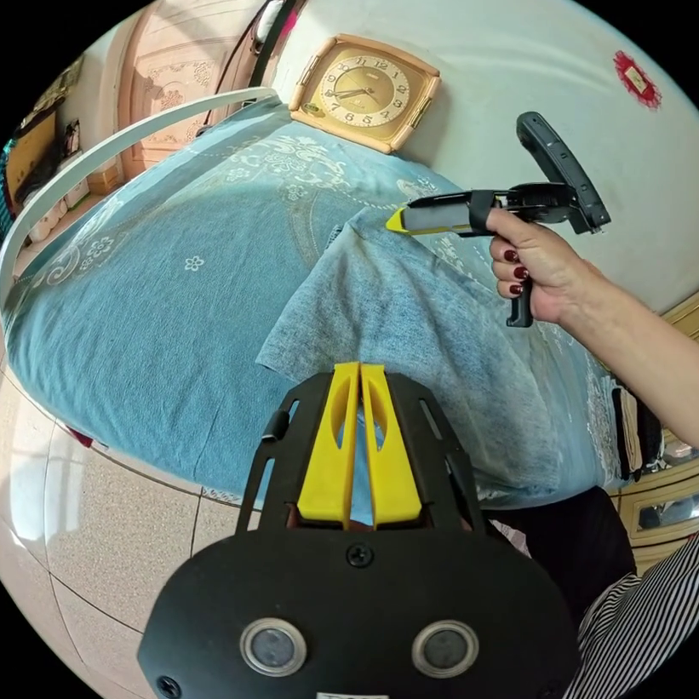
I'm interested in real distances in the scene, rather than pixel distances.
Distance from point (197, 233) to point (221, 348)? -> About 8.5 inches.
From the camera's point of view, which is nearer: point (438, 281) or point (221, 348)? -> Point (221, 348).
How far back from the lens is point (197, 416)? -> About 8.6 inches.
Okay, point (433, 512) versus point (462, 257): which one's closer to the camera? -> Point (433, 512).
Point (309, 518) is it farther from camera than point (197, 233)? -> No.
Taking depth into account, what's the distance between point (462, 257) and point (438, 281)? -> About 12.0 inches.
